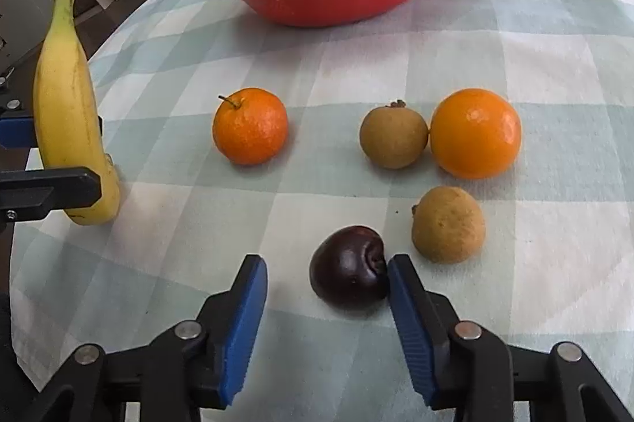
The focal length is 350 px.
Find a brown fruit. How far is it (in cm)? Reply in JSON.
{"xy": [448, 224], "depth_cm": 10.9}
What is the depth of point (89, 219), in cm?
13.7
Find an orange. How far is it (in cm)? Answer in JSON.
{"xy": [476, 132], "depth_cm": 11.9}
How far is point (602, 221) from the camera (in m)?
0.11
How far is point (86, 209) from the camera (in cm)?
13.0
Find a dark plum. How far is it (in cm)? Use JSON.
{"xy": [350, 273], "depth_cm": 11.0}
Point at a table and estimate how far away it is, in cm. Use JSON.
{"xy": [611, 34], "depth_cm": 14.9}
